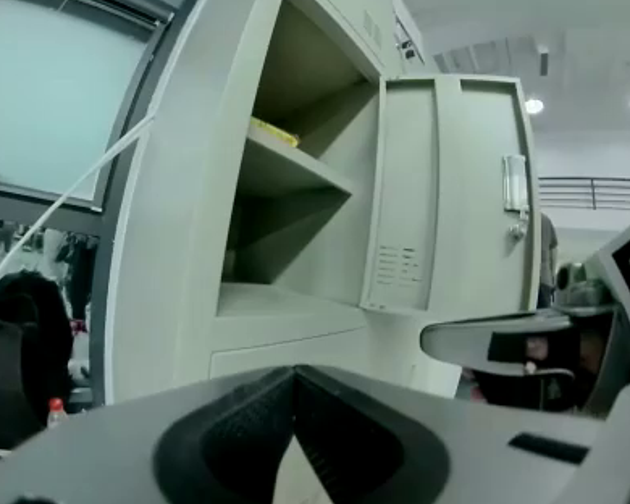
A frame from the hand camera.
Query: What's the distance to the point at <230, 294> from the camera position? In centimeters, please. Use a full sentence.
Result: Looking through the camera, the point at <230, 294> is about 30.9 centimeters away.
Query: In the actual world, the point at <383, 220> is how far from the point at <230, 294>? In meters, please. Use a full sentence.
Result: Measured in 3D, the distance from the point at <383, 220> to the point at <230, 294> is 0.260 meters.
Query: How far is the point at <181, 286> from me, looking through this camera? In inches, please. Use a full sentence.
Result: The point at <181, 286> appears at a camera distance of 6.4 inches.
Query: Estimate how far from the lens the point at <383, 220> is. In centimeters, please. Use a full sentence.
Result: From the lens, the point at <383, 220> is about 38.7 centimeters away.
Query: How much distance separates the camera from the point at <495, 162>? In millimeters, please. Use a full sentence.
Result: In this image, the depth of the point at <495, 162> is roughly 333 millimeters.
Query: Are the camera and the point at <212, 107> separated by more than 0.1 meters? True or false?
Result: True
